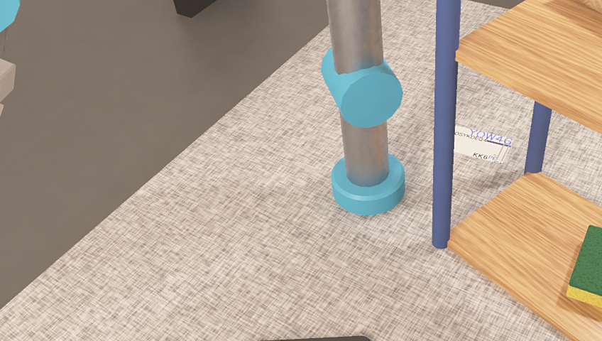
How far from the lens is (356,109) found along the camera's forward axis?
2.378 feet

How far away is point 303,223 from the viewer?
84.4cm

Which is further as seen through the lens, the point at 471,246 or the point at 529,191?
the point at 529,191

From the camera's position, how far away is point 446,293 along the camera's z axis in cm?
74.0

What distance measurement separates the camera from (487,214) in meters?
0.804

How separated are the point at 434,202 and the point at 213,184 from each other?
32.8cm

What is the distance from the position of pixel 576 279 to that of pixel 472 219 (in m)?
0.148

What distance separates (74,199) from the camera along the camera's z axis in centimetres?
188.0

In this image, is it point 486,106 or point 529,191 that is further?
point 486,106

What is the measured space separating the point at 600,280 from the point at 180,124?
157.7 cm

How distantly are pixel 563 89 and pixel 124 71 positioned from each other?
6.622ft

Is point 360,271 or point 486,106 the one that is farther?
point 486,106

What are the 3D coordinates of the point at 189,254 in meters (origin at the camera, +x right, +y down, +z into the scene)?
(-0.142, 0.107, 0.830)

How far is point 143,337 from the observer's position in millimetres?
747

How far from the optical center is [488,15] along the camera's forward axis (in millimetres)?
1149

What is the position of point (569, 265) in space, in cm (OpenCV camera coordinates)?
(30.2, 10.7, 73.4)

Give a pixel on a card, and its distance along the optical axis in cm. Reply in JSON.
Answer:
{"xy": [481, 145], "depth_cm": 90.8}

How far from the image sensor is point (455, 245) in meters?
0.775
